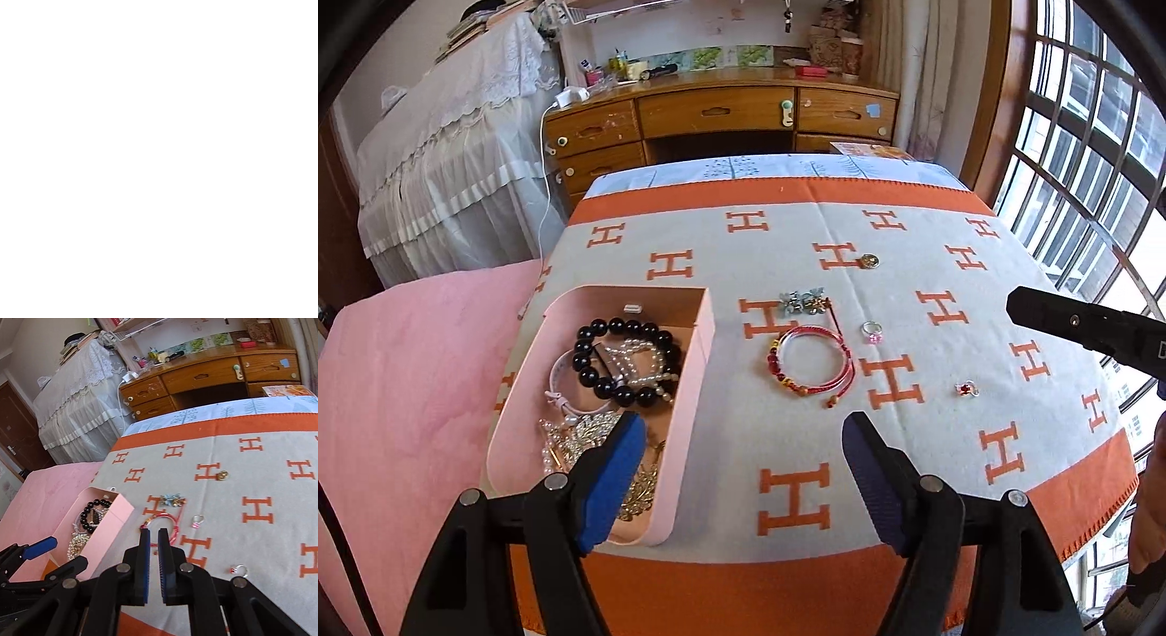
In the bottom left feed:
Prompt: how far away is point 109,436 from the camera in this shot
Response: 56.5 inches.

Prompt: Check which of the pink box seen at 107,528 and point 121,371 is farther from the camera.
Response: Point 121,371.

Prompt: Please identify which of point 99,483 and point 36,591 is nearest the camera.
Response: Point 36,591.

